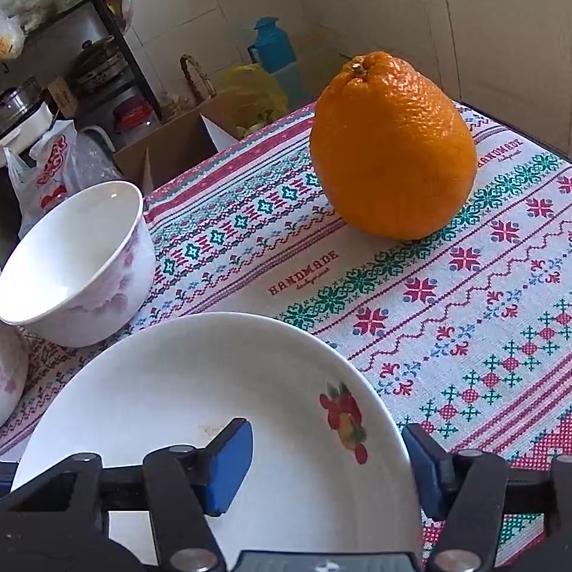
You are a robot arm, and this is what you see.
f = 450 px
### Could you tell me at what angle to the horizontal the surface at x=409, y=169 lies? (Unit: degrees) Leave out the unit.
79

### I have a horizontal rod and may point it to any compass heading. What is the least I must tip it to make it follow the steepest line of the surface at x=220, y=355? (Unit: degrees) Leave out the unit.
41

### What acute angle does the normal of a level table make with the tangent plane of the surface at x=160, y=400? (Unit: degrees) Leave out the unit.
58

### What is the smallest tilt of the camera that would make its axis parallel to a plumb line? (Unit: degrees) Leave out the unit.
45

